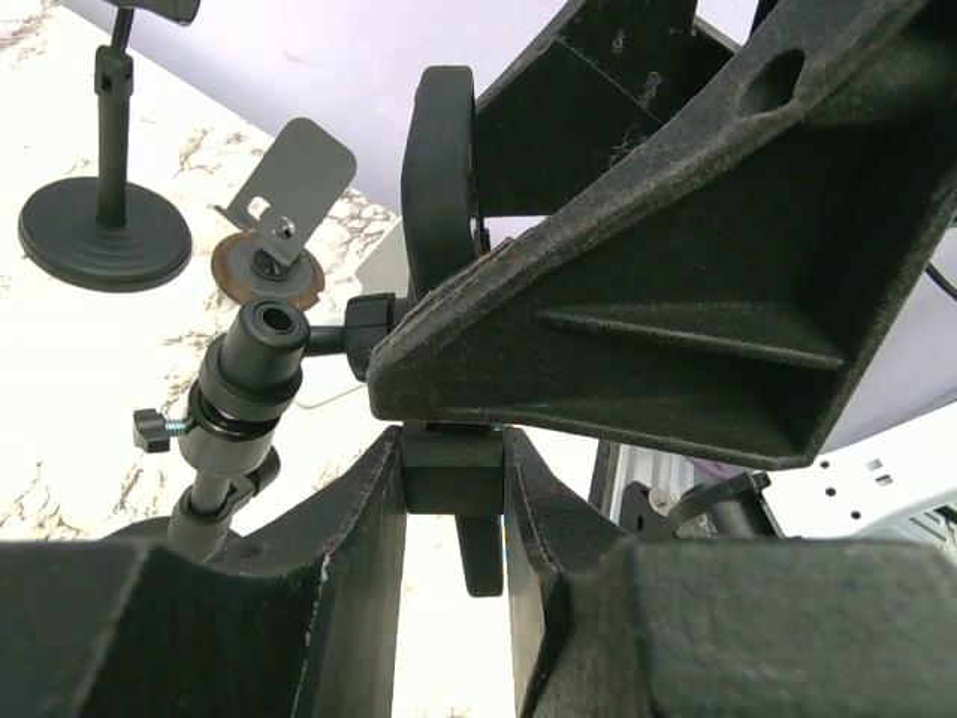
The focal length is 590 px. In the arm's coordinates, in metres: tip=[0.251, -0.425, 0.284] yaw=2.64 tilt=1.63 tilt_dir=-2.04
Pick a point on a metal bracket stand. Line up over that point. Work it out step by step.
Metal bracket stand: pixel (286, 196)
Going straight down, the gripper lands at: (262, 697)
Offset right in the picture ≈ -0.081 m, ignoring height (the point only appears right of the landing spot because of the viewpoint)
Offset up in the picture ≈ 0.312 m
Picture right, in the arm's axes = (cos(yaw), sin(yaw)) = (cos(2.64), sin(2.64)) = (-0.877, 0.481)
Picture up, in the arm's axes = (-sin(yaw), cos(yaw)) = (-0.481, -0.877)
Move = offset right · picture right + offset up · picture up = -0.081 · (-0.877, 0.481) + 0.312 · (-0.481, -0.877) = (-0.079, -0.313) m
Target = tip + move = (0.251, -0.425) + (-0.079, -0.313) = (0.172, -0.738) m
Length of the move = √((-0.079)² + (-0.313)²) = 0.323 m
Lined up before the move (within 0.02 m)? 0.323 ≥ 0.02, so no
